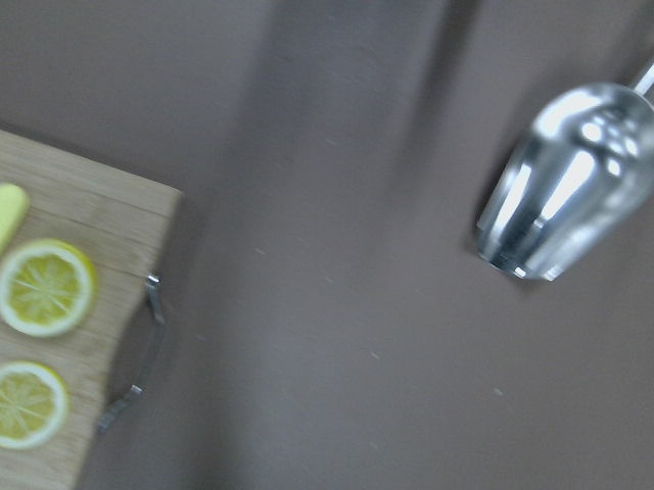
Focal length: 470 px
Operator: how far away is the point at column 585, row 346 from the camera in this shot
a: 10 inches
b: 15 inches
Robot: b
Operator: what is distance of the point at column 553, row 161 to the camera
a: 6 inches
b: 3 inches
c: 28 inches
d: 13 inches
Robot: d
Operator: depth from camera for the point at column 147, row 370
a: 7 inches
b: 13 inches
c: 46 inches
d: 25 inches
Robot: b
